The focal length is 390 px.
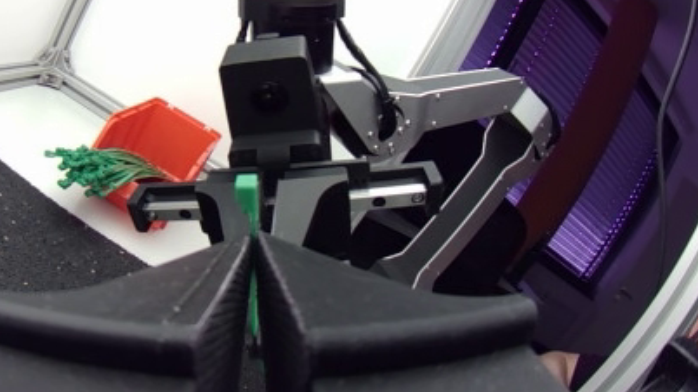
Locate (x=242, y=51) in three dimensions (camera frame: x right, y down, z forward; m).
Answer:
(-0.050, -0.070, 0.176)

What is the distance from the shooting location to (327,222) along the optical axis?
0.599ft

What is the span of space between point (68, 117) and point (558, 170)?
7.981ft

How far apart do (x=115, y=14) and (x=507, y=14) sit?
2.567 m

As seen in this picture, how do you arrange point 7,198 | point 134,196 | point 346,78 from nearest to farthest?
point 134,196 → point 346,78 → point 7,198

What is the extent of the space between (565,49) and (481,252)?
1984 mm

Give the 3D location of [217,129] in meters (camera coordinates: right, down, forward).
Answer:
(-0.271, -0.138, 0.776)

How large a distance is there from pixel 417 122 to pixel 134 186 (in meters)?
0.369

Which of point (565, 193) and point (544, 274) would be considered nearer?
point (565, 193)

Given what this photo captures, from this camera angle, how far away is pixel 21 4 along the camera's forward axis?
461 millimetres

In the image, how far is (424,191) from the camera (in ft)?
0.646

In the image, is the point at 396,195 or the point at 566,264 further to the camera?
the point at 566,264

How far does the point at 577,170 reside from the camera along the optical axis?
2.146 metres

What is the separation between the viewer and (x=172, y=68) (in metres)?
0.715

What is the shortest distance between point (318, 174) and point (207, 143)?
53.6 cm

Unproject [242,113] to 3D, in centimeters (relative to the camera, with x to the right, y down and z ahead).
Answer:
(-5.2, -4.1, 18.6)

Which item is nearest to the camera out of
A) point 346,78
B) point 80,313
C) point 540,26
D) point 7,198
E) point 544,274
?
point 80,313

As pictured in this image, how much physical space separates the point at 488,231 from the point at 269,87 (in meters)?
1.400

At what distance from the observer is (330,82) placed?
0.238 metres

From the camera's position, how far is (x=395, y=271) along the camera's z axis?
473mm

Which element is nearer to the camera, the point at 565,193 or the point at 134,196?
the point at 134,196

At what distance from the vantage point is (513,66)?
7.956 feet

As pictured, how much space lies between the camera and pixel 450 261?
472mm
